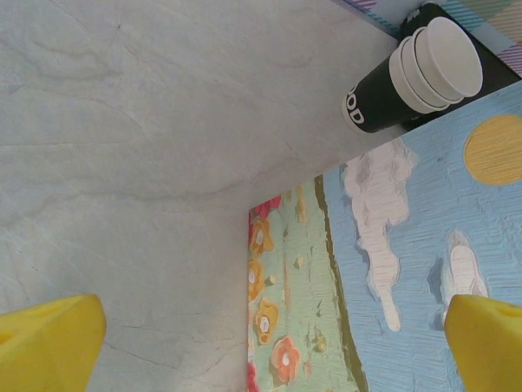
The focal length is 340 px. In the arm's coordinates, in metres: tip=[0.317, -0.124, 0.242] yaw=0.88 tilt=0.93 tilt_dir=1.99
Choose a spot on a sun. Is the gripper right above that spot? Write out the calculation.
Sun: pixel (505, 147)
Spot straight below the gripper: (133, 309)
Gap right in the image ≈ 0.101 m
Gap up in the image ≈ 0.065 m
Image right, in the arm's axes = (cos(yaw), sin(yaw)) = (cos(0.88), sin(0.88)) = (0.637, 0.771)
Image up, in the arm's axes = (-sin(yaw), cos(yaw)) = (-0.771, 0.637)
Move = gap right · image right + gap up · image up = 0.101 · (0.637, 0.771) + 0.065 · (-0.771, 0.637) = (0.014, 0.119) m
Target = tip + move = (0.317, -0.124) + (0.014, 0.119) = (0.331, -0.005) m
Distance to move = √(0.014² + 0.119²) = 0.120 m
Lined up (within 0.02 m)? 0.120 ≥ 0.02, so no
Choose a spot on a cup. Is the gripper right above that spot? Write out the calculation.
Cup: pixel (447, 60)
Spot straight below the gripper: (133, 309)
Gap right in the image ≈ 0.240 m
Gap up in the image ≈ 0.231 m
Image right, in the arm's axes = (cos(yaw), sin(yaw)) = (cos(0.88), sin(0.88)) = (0.637, 0.771)
Image up, in the arm's axes = (-sin(yaw), cos(yaw)) = (-0.771, 0.637)
Move = gap right · image right + gap up · image up = 0.240 · (0.637, 0.771) + 0.231 · (-0.771, 0.637) = (-0.025, 0.332) m
Target = tip + move = (0.317, -0.124) + (-0.025, 0.332) = (0.292, 0.208) m
Distance to move = √((-0.025)² + 0.332²) = 0.333 m
Lined up (within 0.02 m)? 0.333 ≥ 0.02, so no
